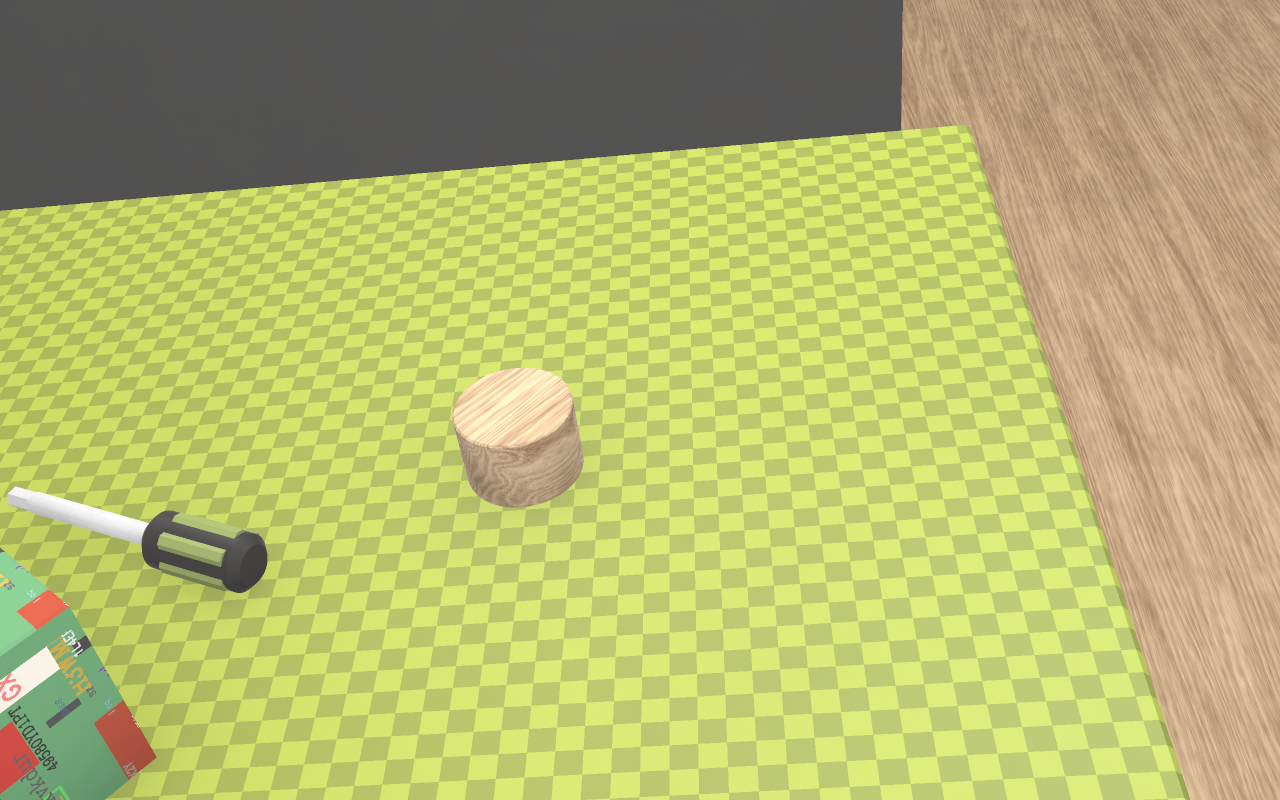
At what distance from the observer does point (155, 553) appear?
1.473ft

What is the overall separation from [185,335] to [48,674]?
228 millimetres

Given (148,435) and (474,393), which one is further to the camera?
(148,435)

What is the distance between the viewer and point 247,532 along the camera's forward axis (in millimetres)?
446

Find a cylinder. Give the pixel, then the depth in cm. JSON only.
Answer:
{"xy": [518, 437], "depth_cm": 45.1}

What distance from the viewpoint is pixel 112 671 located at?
0.43m

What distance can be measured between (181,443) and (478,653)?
16.5cm

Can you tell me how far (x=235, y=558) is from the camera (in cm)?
43.9

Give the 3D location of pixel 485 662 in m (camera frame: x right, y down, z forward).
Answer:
(-0.047, 0.080, 0.418)

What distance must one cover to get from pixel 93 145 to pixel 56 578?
2.011 ft

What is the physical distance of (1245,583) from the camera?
1.45 metres

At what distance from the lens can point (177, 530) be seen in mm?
448

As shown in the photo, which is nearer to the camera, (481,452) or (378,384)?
(481,452)

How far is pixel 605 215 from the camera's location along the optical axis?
600 millimetres

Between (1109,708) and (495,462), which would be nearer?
(1109,708)

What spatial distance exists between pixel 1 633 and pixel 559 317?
0.25 metres

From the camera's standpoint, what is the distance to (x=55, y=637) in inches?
14.19

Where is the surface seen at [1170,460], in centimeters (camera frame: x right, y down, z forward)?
(61.8, 7.0, 160.0)
